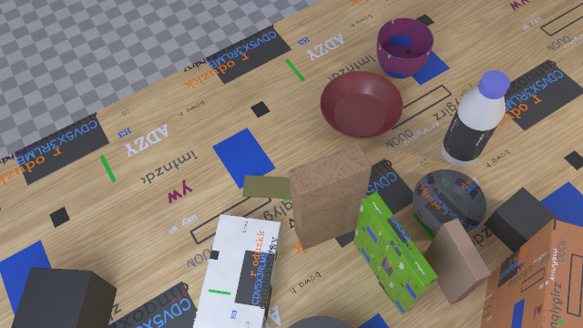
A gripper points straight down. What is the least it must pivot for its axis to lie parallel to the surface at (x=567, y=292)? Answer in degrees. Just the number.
90
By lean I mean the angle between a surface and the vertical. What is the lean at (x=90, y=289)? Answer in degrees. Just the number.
2
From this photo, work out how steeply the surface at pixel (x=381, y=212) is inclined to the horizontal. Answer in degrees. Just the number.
0
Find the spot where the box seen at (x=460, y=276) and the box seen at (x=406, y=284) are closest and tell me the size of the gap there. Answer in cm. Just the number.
3.9
